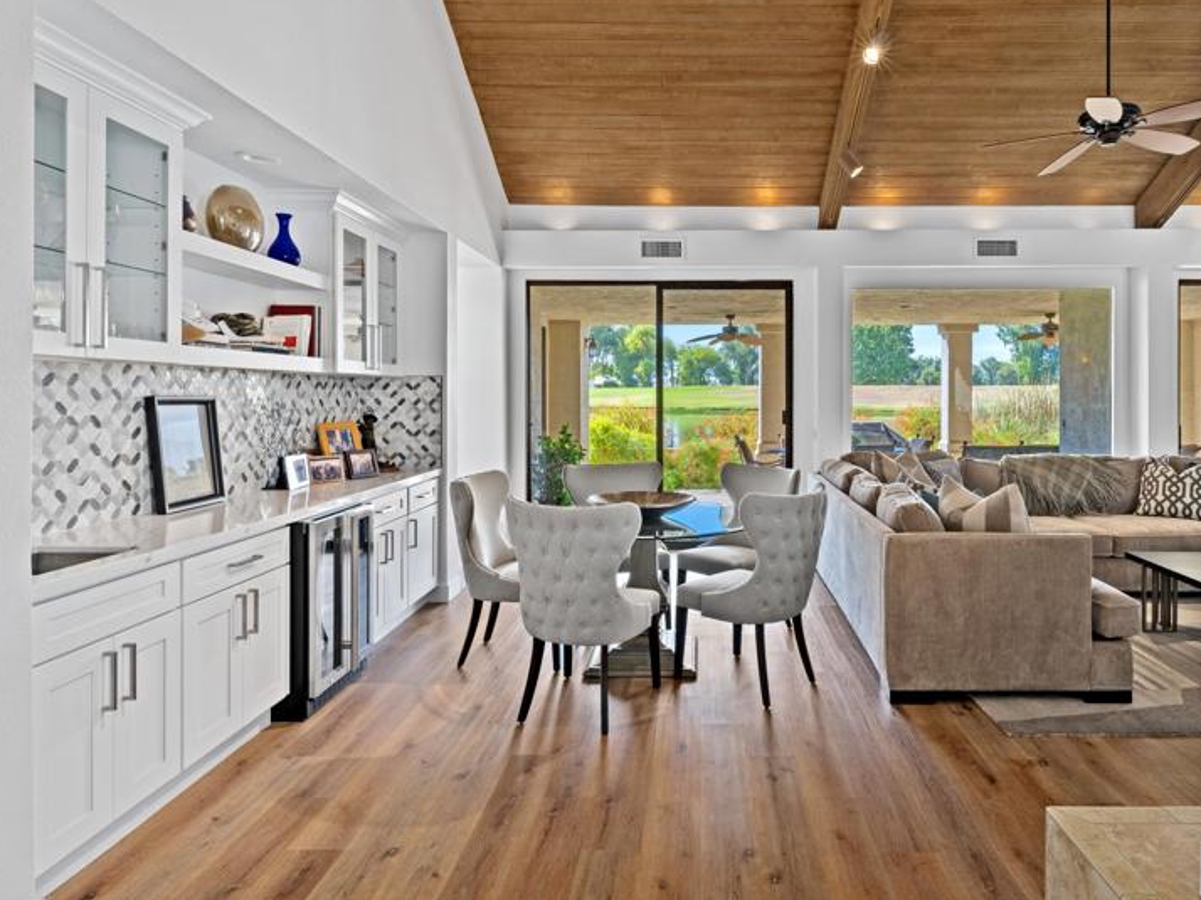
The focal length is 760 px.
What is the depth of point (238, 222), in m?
3.648
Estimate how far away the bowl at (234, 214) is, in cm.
370.8
